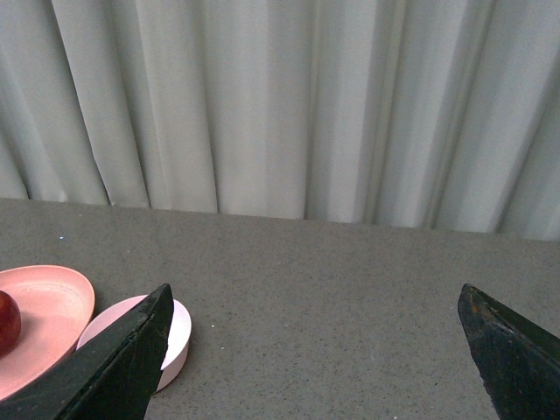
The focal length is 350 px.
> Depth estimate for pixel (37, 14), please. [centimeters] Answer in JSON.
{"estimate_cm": 54.0}
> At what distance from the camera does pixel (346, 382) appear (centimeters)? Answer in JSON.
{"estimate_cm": 39.5}
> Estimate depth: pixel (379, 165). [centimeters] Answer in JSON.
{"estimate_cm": 66.9}
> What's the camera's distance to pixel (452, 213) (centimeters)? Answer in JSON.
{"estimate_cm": 70.1}
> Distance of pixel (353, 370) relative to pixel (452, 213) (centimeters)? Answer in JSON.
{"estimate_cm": 43.5}
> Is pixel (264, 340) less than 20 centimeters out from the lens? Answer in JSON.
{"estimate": false}
